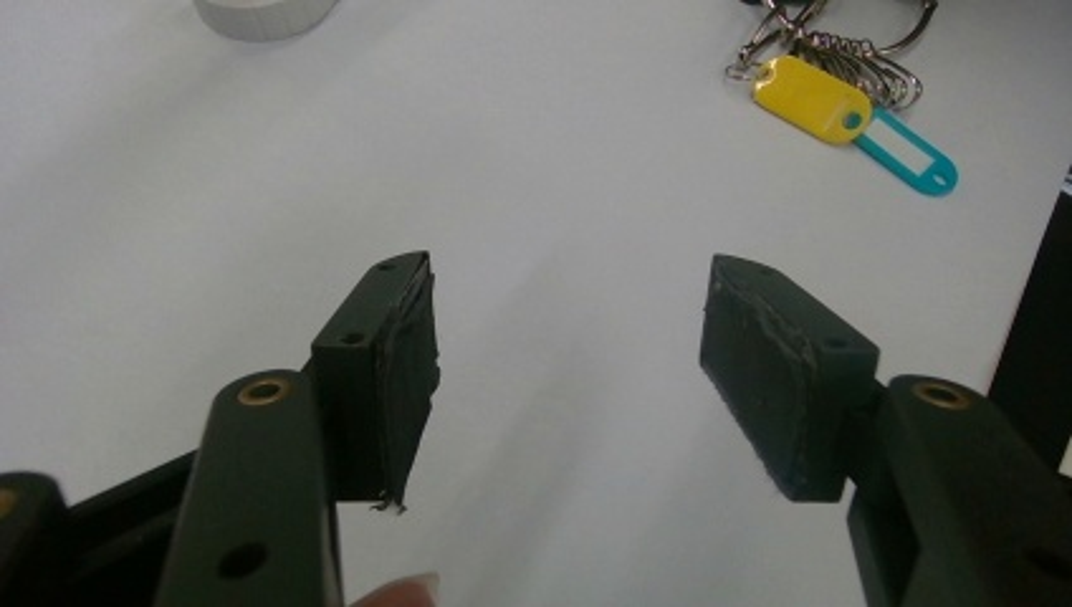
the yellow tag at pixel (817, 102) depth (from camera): 21.8 cm
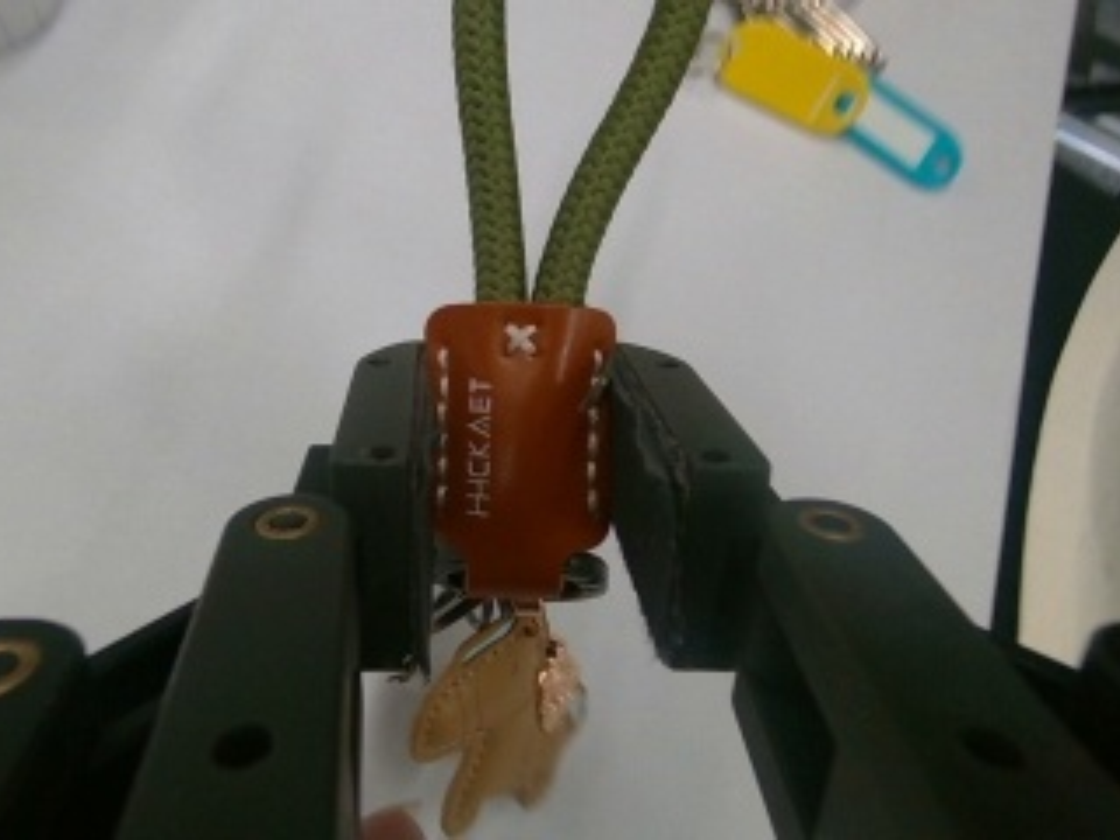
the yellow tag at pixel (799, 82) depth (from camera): 22.9 cm
